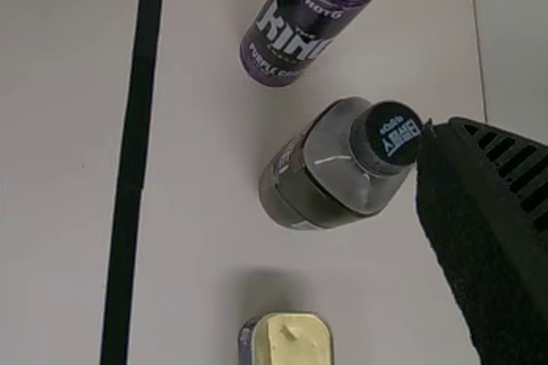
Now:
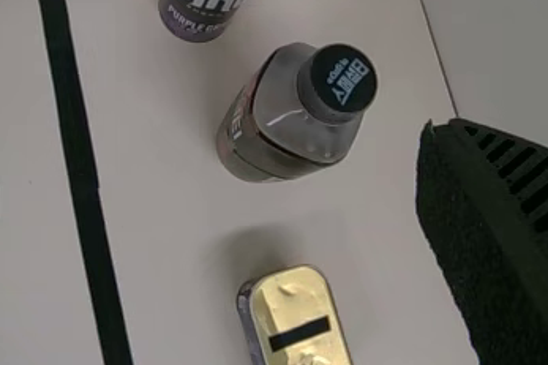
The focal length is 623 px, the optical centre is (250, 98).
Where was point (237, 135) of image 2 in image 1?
[283, 169]
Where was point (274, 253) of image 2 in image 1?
[286, 299]
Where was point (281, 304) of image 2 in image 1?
[282, 344]
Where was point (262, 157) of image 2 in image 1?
[301, 197]
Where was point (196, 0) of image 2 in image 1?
[277, 42]
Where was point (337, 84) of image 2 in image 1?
[388, 136]
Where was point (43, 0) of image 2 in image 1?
[141, 13]
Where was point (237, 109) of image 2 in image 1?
[288, 147]
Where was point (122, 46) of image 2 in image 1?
[198, 71]
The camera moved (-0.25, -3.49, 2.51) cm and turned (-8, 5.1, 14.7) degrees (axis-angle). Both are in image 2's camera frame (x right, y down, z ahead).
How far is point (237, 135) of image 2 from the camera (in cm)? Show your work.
In image 1: (283, 169)
Lens distortion: small
Corrected for the turn = (283, 169) rotated by (8, -5.1, -14.7) degrees = (234, 79)
Disparity in y = 79 - 135 = -56 px
Pixels from centre = 79 - 98 = -19 px
Depth = (focal length * move down - pixels from centre * move ahead) / disparity = (623 * (-3.49) - (-19) * 2.51) / (-56) = (-2174.27 - (-47.69)) / (-56) = -2126.58 / (-56) = 38.0 cm
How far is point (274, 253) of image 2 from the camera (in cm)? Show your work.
In image 1: (286, 299)
Lens distortion: small
Corrected for the turn = (286, 299) rotated by (8, -5.1, -14.7) degrees = (268, 199)
Disparity in y = 199 - 253 = -54 px
Pixels from centre = 199 - 98 = 101 px
Depth = (focal length * move down - pixels from centre * move ahead) / disparity = (623 * (-3.49) - 101 * 2.51) / (-54) = (-2174.27 - 253.51) / (-54) = -2427.78 / (-54) = 45.0 cm
